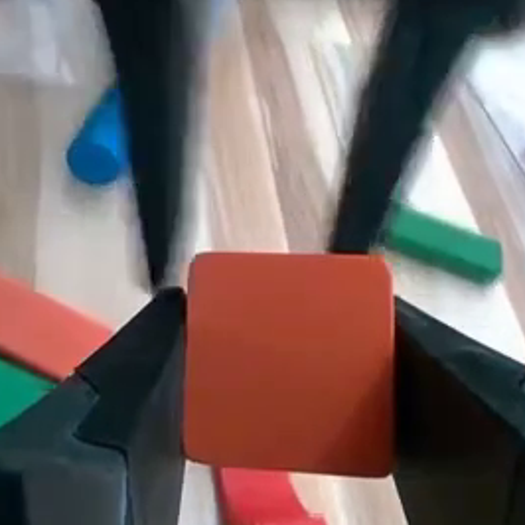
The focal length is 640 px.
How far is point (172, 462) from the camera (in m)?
0.086
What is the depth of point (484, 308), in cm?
35.5
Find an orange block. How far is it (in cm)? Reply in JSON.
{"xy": [293, 312], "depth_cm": 9.1}
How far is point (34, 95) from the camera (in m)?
0.359
